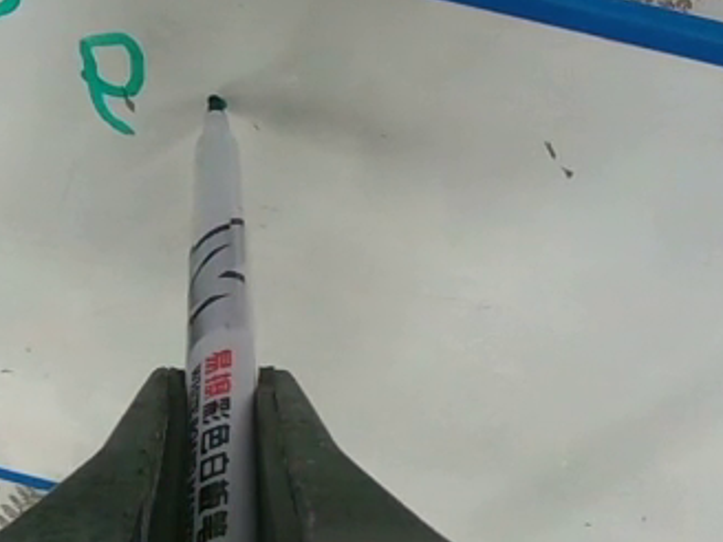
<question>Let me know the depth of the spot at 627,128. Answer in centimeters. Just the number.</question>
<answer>18.0</answer>
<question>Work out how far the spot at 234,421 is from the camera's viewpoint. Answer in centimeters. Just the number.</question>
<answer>12.4</answer>
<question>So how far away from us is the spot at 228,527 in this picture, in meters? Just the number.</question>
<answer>0.109</answer>
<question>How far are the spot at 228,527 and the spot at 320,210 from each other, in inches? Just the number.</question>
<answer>4.0</answer>
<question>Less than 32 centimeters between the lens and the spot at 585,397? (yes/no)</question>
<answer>yes</answer>
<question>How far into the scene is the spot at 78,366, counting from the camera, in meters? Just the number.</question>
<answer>0.254</answer>
